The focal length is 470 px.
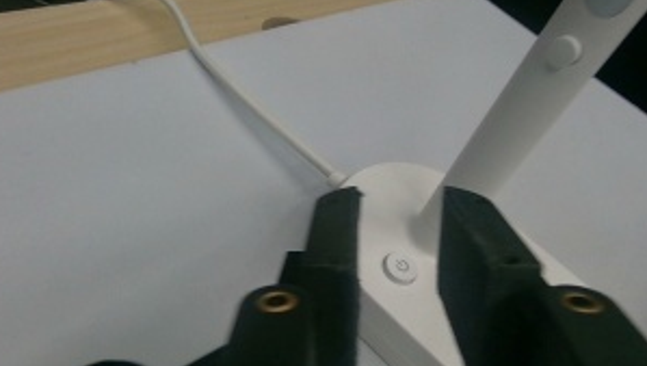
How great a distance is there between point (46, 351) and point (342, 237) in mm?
151

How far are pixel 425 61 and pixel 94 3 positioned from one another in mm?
256

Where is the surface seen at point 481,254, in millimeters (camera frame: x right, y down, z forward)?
(27, 12, 78)

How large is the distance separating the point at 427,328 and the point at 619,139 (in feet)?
1.054

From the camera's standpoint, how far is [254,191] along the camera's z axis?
0.835 feet

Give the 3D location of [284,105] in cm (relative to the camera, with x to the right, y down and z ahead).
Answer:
(-2.5, -5.0, 30.9)

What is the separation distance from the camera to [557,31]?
141mm

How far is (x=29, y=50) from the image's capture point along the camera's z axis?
30.5cm

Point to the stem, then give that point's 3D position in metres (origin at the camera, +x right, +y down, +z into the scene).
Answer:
(516, 122), at (0.068, -0.021, 0.161)

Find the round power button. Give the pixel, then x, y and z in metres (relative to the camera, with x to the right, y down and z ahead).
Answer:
(399, 267), at (0.034, 0.037, 0.205)

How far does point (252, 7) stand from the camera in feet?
1.364

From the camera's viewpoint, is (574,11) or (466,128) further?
(466,128)

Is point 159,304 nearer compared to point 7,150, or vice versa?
point 159,304

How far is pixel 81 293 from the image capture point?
0.646ft

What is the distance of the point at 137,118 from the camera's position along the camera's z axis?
26.7 centimetres

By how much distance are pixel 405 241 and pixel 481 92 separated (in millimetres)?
220

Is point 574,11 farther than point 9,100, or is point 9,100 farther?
point 9,100

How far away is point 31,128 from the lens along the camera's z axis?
9.61 inches

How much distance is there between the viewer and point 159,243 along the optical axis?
0.220 meters
